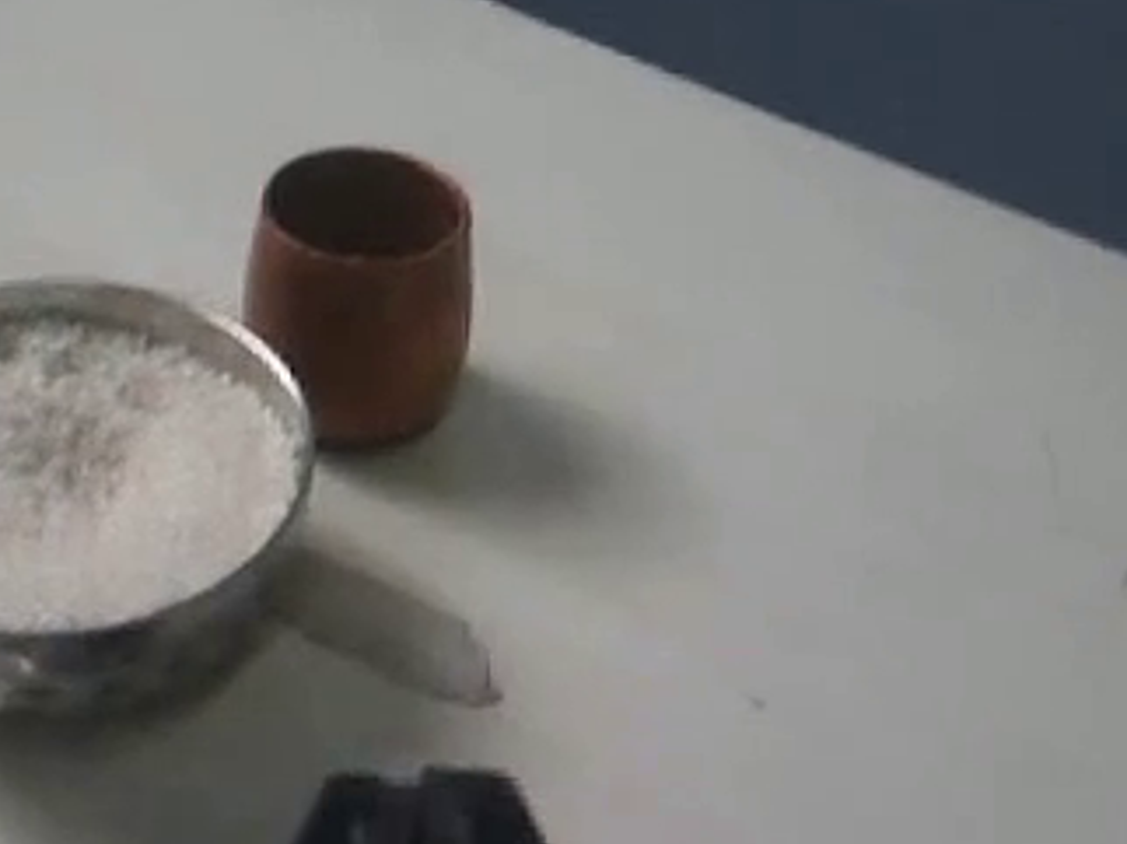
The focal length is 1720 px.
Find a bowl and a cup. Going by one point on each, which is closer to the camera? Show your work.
Bowl: at (173, 649), depth ≈ 43.8 cm
Cup: at (351, 341), depth ≈ 52.6 cm
Depths: 43.8 < 52.6
Closer: bowl
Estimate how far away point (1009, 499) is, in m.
0.577
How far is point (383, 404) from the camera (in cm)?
54.8
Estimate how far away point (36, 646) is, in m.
0.414
